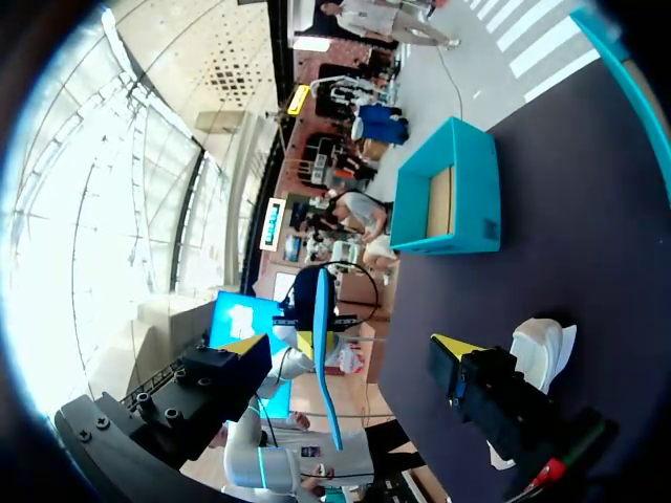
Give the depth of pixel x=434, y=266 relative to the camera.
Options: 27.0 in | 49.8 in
27.0 in
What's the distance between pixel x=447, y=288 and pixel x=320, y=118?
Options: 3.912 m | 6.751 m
6.751 m
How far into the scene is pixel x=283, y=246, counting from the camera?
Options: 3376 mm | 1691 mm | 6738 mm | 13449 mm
6738 mm
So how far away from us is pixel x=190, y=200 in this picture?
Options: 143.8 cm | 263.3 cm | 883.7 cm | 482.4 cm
482.4 cm
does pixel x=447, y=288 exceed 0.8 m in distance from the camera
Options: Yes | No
No
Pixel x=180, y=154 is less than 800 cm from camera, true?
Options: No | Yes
Yes
